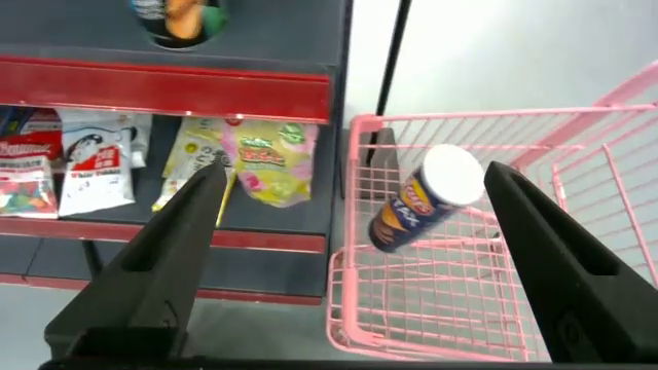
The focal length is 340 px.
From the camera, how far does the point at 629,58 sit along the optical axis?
148.9cm

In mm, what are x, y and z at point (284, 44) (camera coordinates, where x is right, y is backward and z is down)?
(-33, -261, -112)

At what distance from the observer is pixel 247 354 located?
100.4cm

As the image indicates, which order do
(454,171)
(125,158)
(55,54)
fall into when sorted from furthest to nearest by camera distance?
1. (125,158)
2. (454,171)
3. (55,54)

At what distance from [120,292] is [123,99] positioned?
0.837 ft

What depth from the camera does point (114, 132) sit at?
664 millimetres

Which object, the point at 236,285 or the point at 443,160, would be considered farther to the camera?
the point at 236,285

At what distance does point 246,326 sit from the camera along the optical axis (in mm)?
1037

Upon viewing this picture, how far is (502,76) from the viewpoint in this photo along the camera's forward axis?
1.482 m

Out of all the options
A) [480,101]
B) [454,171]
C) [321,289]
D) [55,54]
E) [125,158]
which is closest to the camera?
[55,54]

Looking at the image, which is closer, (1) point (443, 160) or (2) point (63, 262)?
(1) point (443, 160)

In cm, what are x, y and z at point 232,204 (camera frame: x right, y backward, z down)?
(-18.4, -65.9, 3.2)

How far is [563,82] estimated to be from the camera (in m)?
1.449

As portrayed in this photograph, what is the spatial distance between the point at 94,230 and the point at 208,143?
27.5 cm

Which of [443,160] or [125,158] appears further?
[125,158]

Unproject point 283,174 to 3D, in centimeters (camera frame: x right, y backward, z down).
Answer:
(-7.5, -57.5, -2.3)

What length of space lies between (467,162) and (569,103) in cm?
143.0

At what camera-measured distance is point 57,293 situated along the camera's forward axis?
1034mm

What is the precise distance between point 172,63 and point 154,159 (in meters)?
0.496

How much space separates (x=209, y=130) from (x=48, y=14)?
1.401 feet

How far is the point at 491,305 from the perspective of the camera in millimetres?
1035

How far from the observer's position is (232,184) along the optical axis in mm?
667

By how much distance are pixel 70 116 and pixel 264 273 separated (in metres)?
0.612
